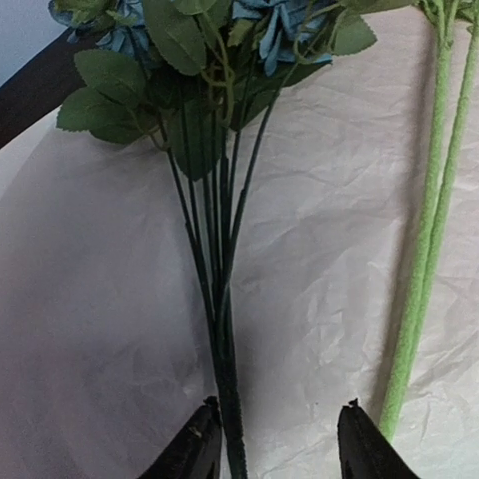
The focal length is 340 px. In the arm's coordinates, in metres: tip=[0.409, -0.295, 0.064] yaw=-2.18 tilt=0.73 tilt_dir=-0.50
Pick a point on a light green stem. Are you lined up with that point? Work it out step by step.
Light green stem: at (434, 199)
Going straight down, the gripper lands at: (291, 399)
Offset right in the image ≈ 0.073 m
Offset up in the image ≈ 0.091 m
Image right, in the arm's axes = (cos(yaw), sin(yaw)) = (cos(-2.18), sin(-2.18)) = (-0.572, -0.820)
Image up, in the arm's axes = (-sin(yaw), cos(yaw)) = (0.820, -0.572)
Move = offset right × image right + offset up × image up = 0.073 × (-0.572, -0.820) + 0.091 × (0.820, -0.572) = (0.033, -0.112) m
Goal = tip + move = (0.409, -0.295) + (0.033, -0.112) = (0.442, -0.407) m
Distance to move = √(0.033² + (-0.112)²) = 0.117 m
Lined up (within 0.02 m)? 0.117 ≥ 0.02, so no
